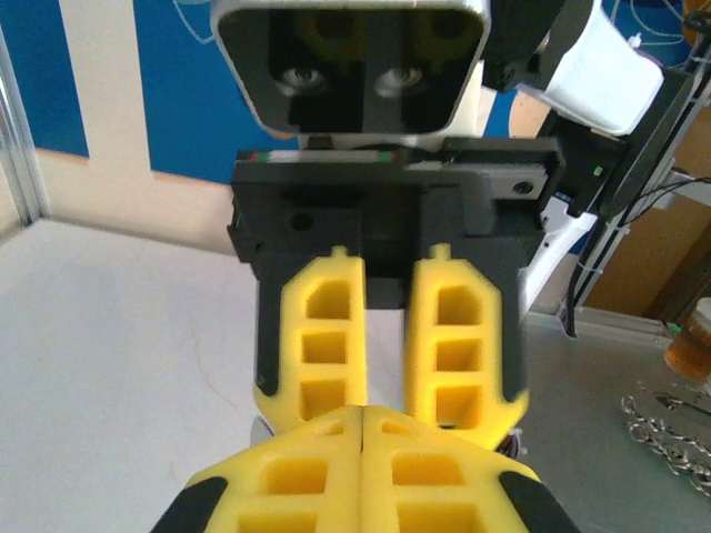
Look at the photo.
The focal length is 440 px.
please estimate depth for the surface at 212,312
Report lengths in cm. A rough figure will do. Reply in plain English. Measured from the camera, the surface at 212,312 is 69 cm away.
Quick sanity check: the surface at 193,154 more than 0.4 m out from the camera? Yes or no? Yes
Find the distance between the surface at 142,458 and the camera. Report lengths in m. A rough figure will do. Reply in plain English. In this image, the depth of the surface at 142,458 is roughly 0.48 m.
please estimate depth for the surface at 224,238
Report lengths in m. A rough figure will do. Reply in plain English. From the lens, the surface at 224,238 is about 0.83 m away.
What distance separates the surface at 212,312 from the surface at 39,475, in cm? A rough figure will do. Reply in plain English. Measured point to point, the surface at 212,312 and the surface at 39,475 are 30 cm apart.
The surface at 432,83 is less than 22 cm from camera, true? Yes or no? Yes
